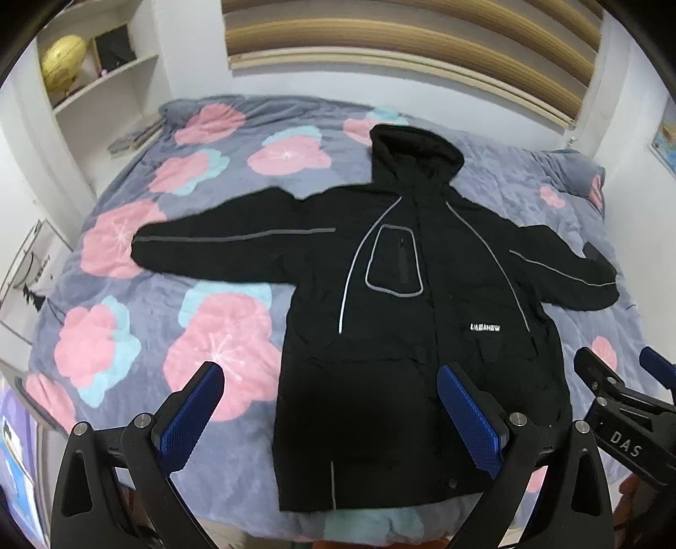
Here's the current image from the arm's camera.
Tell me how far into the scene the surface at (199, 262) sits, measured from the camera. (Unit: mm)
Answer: 461mm.
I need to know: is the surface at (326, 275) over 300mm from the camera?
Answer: Yes.
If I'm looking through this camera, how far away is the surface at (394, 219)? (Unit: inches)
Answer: 21.1in.
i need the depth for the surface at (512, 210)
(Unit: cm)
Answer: 61.4cm.
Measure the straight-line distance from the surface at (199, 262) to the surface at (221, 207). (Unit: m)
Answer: 0.140m.
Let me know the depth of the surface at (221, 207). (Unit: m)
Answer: 0.520m.
